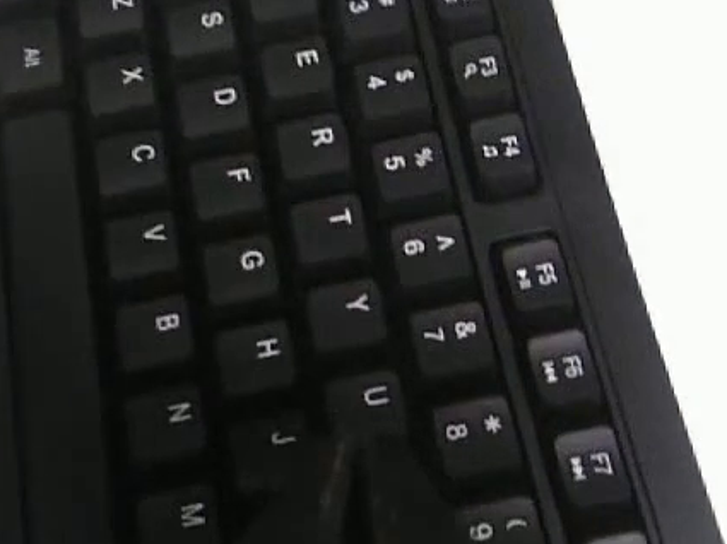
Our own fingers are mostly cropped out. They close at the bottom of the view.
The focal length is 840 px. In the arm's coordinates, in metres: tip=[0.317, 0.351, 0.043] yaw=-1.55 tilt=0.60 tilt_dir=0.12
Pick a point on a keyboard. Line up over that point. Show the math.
Keyboard: at (267, 194)
Where the gripper would land: (361, 534)
Error right in the picture ≈ -0.021 m
Error up in the picture ≈ 0.068 m
Picture right, in the arm's axes = (cos(yaw), sin(yaw)) = (cos(-1.55), sin(-1.55)) = (0.021, -1.000)
Picture up, in the arm's axes = (-sin(yaw), cos(yaw)) = (1.000, 0.021)
Move = error right * picture right + error up * picture up = -0.021 * (0.021, -1.000) + 0.068 * (1.000, 0.021) = (0.068, 0.022) m
Goal = tip + move = (0.317, 0.351) + (0.068, 0.022) = (0.385, 0.373) m
Distance to move = sqrt(0.068^2 + 0.022^2) = 0.071 m
Already lined up (within 0.02 m)? 0.071 >= 0.02, so no
